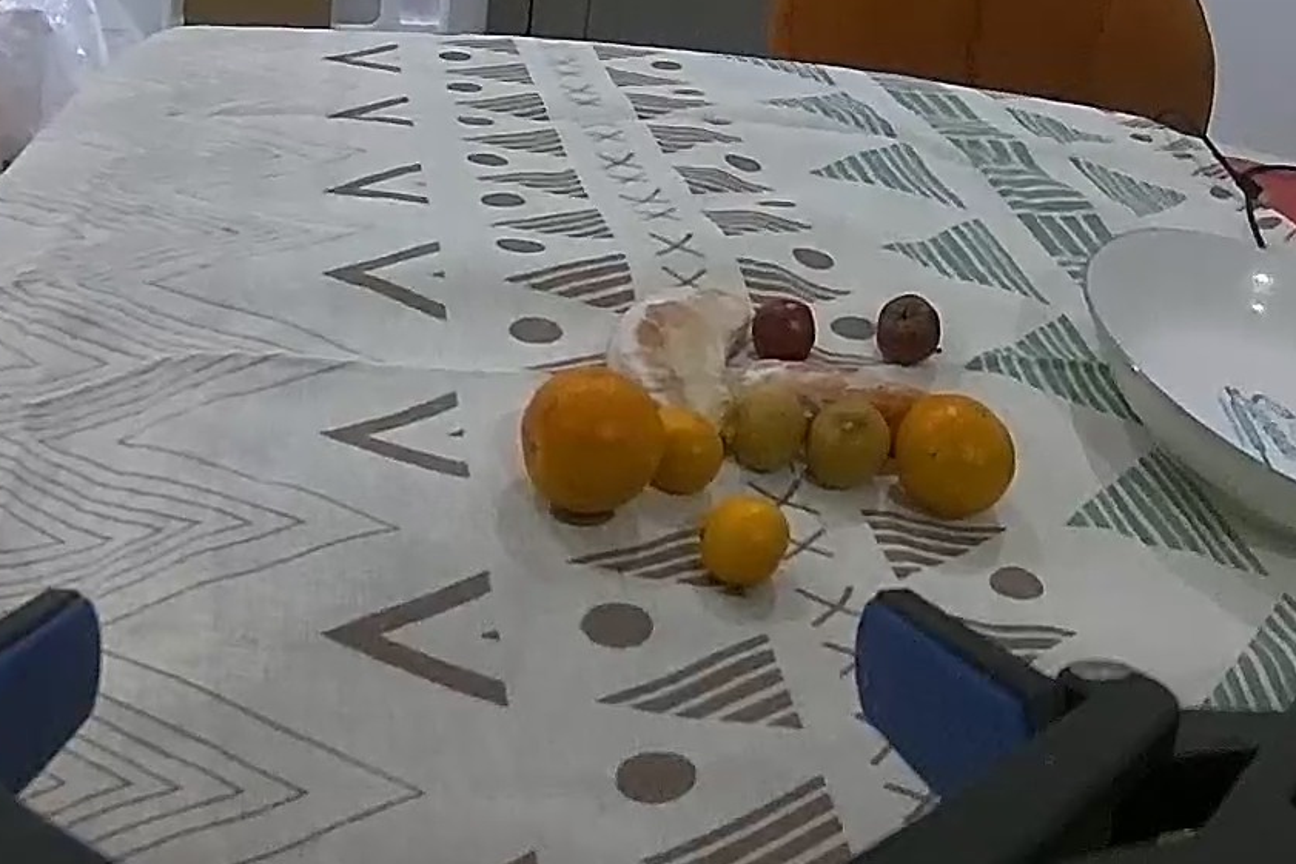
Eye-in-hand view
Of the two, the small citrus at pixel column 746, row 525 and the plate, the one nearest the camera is the small citrus.
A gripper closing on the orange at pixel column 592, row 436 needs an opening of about 4.0 cm.
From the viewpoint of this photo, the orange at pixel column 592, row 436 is 31.2 cm away.
